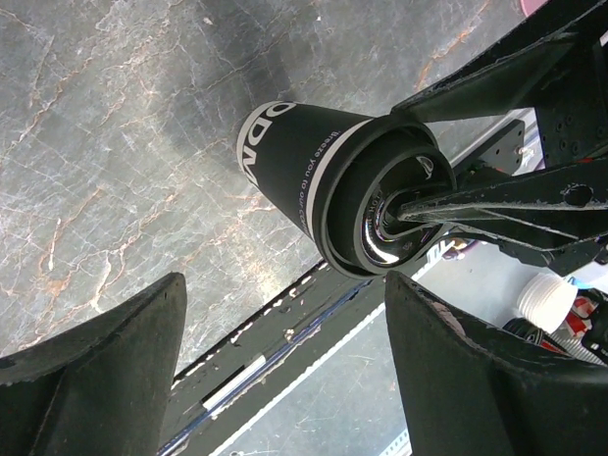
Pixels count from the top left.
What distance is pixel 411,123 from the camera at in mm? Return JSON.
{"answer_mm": 210}

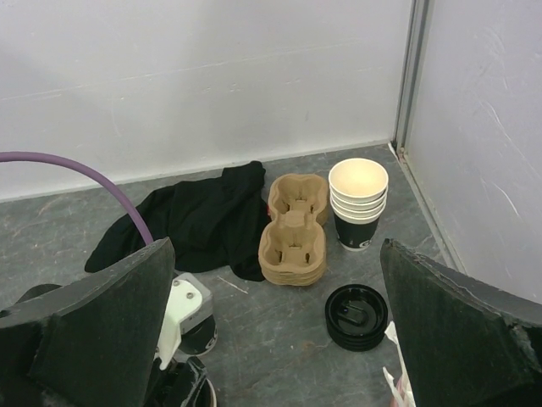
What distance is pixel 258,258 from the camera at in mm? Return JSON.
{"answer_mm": 588}

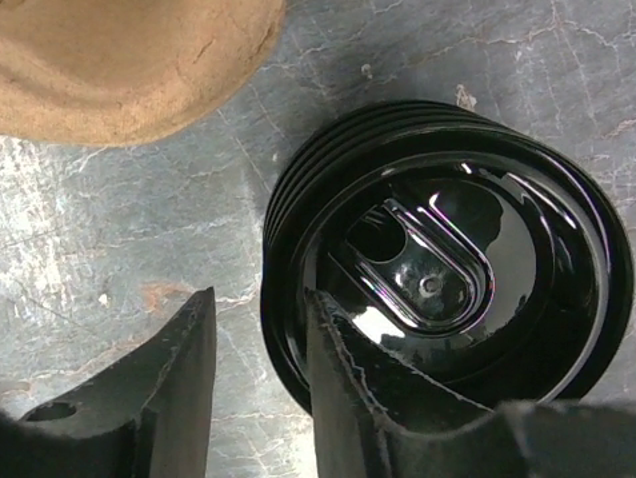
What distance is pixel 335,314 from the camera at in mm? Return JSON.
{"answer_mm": 124}

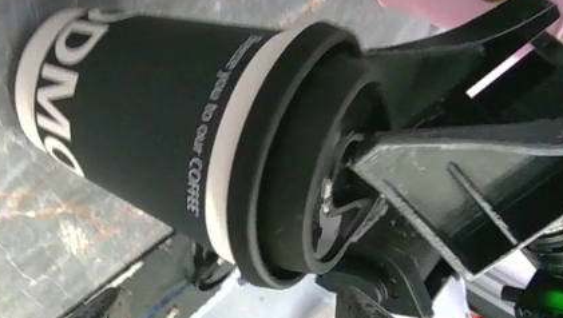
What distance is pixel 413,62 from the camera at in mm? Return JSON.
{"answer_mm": 243}

